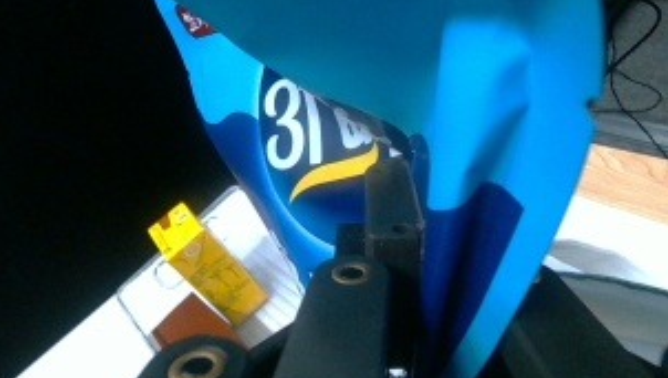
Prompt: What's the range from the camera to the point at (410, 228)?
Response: 0.086 meters.

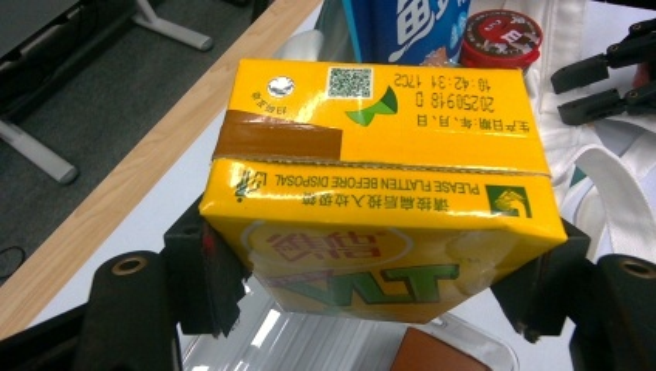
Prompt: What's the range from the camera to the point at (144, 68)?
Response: 1.441 meters.

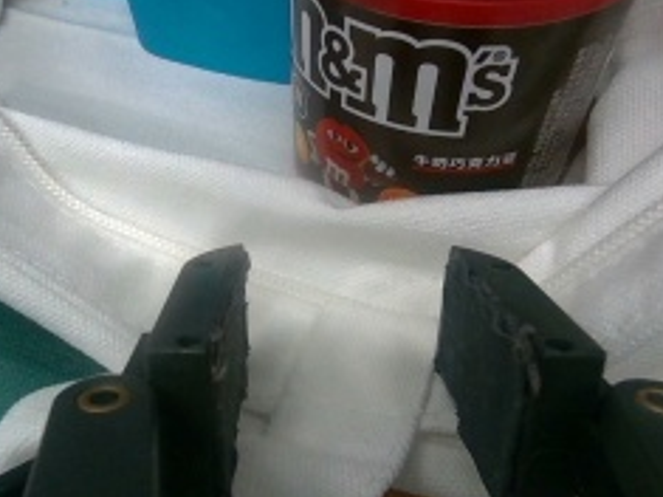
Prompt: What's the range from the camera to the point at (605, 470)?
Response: 0.063 meters.

